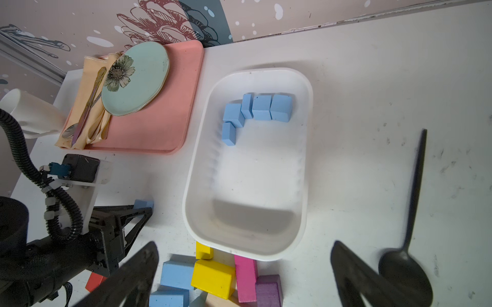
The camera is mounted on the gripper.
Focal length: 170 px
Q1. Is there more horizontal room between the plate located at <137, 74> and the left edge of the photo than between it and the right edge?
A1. no

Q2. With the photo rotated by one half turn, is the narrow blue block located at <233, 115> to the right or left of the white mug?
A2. left

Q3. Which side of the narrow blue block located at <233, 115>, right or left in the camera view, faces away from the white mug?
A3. right

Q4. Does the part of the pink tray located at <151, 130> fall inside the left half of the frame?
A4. yes

